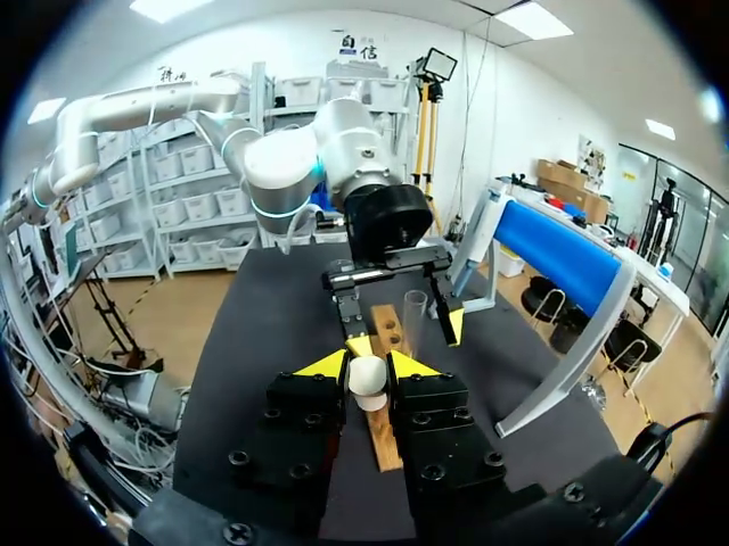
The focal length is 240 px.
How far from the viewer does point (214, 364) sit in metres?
0.34

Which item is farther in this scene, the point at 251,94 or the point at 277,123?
the point at 277,123

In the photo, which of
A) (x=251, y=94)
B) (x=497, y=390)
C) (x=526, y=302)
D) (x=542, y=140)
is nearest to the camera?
(x=497, y=390)

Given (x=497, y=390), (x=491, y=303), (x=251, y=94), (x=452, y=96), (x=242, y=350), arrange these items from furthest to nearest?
1. (x=452, y=96)
2. (x=251, y=94)
3. (x=491, y=303)
4. (x=242, y=350)
5. (x=497, y=390)

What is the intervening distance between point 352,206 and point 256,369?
1.035 ft

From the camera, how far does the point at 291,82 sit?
128.4 centimetres

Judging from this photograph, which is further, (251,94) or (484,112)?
(484,112)

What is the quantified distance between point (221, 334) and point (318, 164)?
1.242ft

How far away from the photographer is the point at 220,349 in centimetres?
37.6

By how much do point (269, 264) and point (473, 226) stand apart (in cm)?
55.2

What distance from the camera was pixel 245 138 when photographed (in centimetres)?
37.9

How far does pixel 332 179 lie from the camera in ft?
0.89

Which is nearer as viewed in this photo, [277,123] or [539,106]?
[277,123]

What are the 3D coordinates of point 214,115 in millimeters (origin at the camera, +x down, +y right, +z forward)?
(-355, -364, 394)

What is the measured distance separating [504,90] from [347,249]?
2.94 metres

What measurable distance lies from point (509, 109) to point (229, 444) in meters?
3.46

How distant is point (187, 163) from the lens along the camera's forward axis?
1.44 m

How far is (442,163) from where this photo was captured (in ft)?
7.70

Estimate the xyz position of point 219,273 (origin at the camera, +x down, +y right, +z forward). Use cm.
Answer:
(7.2, -142.4, 196.3)

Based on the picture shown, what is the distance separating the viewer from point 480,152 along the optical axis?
2.36 metres

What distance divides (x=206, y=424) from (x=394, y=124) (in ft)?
7.70

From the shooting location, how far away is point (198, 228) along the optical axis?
1.92m

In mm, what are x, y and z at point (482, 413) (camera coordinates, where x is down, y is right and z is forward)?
(225, 172, 286)
